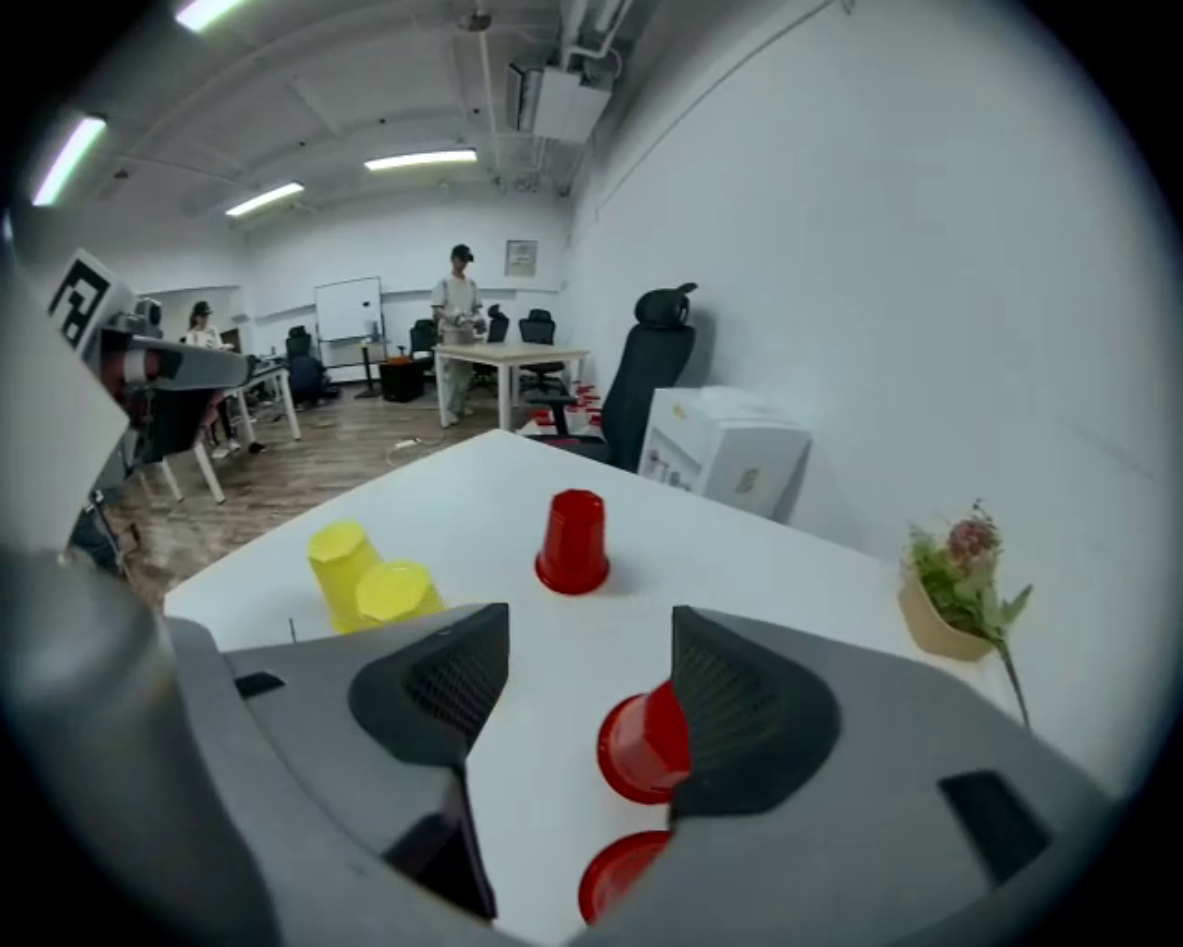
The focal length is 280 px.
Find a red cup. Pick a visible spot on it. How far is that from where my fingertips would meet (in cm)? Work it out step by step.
Where the fingertips would meet: at (572, 600), depth ≈ 10.7 cm
Red cup: at (573, 561), depth ≈ 22.8 cm
Ahead = object depth - fingertip depth = 22.8 - 10.7 = 12.1 cm
Right of the fingertips ≈ -0.6 cm
Down from the fingertips ≈ 2.5 cm
Straight-line distance = sqrt(ahead^2 + right^2 + down^2) = sqrt(12.1^2 + (-0.6)^2 + 2.5^2) = 12.4 cm
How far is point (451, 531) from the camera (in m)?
0.294
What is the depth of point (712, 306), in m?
0.883
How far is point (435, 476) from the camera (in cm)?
39.2
